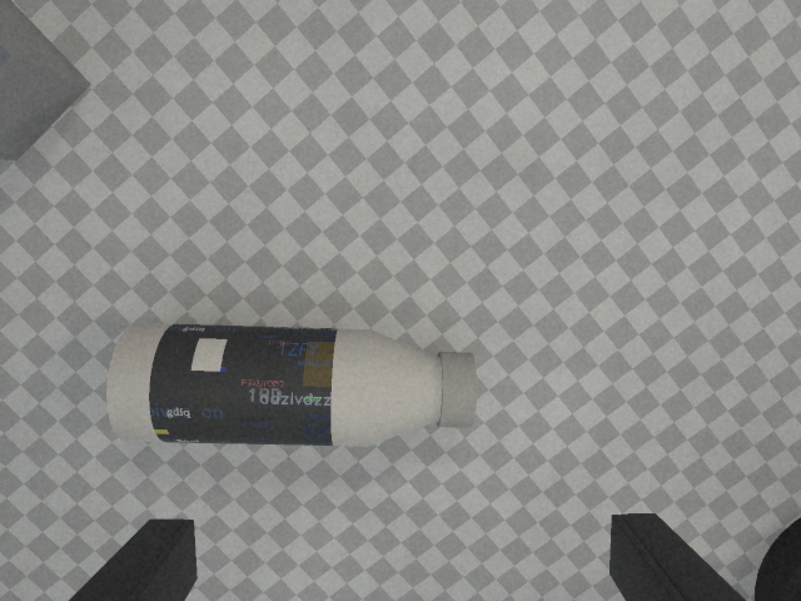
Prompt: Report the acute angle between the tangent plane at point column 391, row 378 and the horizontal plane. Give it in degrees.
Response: 36

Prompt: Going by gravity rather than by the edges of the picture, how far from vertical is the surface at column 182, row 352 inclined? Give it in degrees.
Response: 42

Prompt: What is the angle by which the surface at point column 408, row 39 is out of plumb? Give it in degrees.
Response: 90

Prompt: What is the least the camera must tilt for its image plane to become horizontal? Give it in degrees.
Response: 11

